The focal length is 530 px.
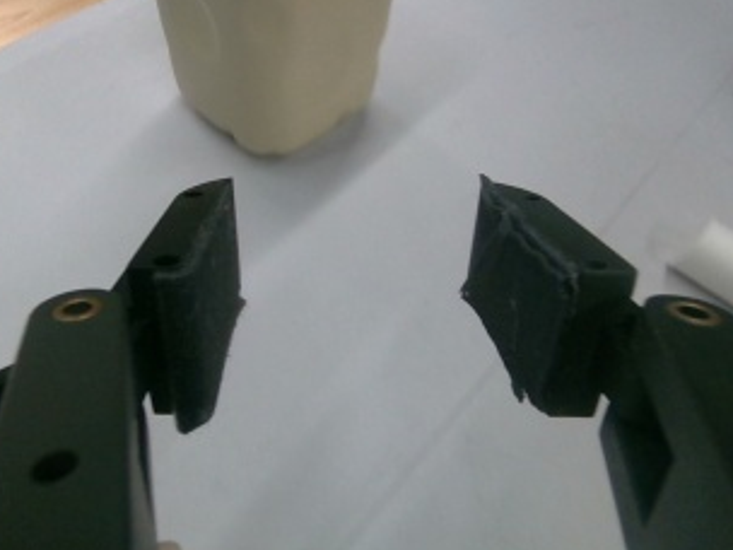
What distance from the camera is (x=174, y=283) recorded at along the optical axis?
7.8 centimetres

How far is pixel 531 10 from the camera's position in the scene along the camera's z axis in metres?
0.334

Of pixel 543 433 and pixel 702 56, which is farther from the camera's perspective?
pixel 702 56

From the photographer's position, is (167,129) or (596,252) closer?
(596,252)

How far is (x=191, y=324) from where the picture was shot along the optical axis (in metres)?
0.082

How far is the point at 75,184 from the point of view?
0.739 feet

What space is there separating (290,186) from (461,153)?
0.286 ft

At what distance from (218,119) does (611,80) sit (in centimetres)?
22.0

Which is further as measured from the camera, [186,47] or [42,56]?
[42,56]

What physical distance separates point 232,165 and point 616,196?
182 millimetres

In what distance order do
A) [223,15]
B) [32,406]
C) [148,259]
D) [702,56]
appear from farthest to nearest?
[702,56], [223,15], [148,259], [32,406]

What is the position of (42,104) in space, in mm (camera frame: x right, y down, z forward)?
(-163, -86, 248)

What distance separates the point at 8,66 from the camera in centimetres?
25.9

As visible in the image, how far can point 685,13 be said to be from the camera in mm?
351

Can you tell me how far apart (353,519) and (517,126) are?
206 mm

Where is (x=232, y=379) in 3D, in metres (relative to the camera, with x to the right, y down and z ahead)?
(-0.050, 0.039, 0.189)

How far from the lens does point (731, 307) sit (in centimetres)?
23.7

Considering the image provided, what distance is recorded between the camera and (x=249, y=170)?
242mm

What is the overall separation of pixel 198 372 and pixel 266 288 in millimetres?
126

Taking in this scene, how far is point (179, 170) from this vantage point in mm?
237

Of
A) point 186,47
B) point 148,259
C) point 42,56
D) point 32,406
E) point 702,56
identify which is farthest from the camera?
point 702,56

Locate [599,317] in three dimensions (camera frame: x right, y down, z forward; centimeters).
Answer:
(3.7, 0.7, 8.7)

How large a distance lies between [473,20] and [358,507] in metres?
0.284
